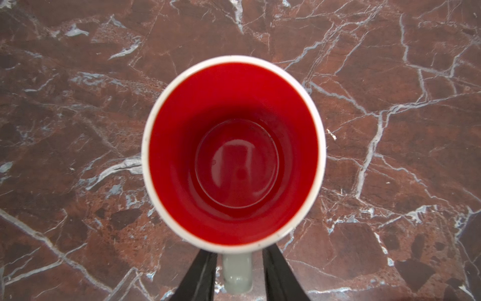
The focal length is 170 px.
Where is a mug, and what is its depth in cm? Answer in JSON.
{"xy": [234, 139], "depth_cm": 13.0}
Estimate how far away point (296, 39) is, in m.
0.176
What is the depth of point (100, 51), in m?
0.176
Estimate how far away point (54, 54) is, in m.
0.175
